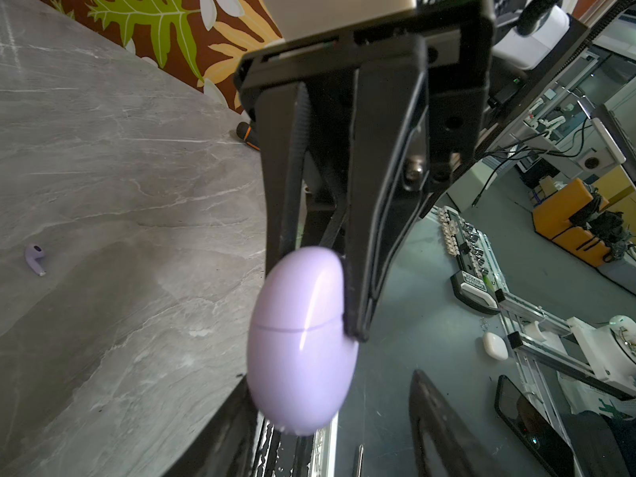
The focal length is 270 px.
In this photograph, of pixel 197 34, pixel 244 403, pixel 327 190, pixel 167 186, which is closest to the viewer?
pixel 244 403

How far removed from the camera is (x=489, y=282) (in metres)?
0.661

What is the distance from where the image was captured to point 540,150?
0.571 metres

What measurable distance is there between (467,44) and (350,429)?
1.231 feet

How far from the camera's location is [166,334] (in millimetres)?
308

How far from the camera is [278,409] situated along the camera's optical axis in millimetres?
66

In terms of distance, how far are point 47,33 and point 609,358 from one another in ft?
4.347

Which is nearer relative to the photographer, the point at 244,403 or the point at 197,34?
the point at 244,403

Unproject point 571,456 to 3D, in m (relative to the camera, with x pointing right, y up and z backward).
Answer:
(0.447, -0.360, -0.447)

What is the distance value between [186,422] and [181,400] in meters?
0.020

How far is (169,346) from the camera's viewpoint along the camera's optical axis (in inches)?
11.93

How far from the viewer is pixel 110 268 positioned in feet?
1.056

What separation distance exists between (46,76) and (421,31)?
1.941 feet

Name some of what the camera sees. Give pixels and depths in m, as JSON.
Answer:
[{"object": "case", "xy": [301, 342], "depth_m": 0.065}]

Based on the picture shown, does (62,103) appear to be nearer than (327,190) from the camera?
No

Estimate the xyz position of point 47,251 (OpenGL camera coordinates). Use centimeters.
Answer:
(-28.8, -1.3, -30.5)

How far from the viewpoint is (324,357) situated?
6.9 centimetres

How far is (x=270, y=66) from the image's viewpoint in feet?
0.346
